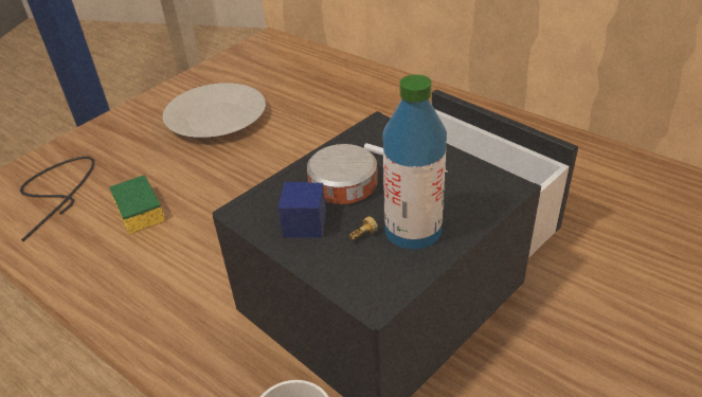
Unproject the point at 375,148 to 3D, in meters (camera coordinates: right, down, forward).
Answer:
(0.032, -0.065, 0.830)

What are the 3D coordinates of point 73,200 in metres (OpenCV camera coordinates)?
(-0.463, 0.004, 1.063)

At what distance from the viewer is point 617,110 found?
1090mm

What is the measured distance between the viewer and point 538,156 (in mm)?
880

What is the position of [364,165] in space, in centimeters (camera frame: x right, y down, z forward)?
(1.7, -3.9, 75.8)

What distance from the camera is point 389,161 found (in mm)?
636

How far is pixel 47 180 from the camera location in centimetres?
111.7

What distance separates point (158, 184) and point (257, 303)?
397 millimetres

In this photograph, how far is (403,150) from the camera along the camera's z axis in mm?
614

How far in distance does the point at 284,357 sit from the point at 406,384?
0.552ft

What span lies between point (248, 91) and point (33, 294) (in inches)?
22.44

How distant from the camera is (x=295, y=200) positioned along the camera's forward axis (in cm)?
69.8

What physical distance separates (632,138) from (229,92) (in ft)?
2.52

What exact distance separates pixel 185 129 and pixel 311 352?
61.3cm

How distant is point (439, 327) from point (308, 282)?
0.548ft

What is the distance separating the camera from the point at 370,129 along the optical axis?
880mm

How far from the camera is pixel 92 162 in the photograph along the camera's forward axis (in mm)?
1143

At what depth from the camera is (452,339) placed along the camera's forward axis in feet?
2.51
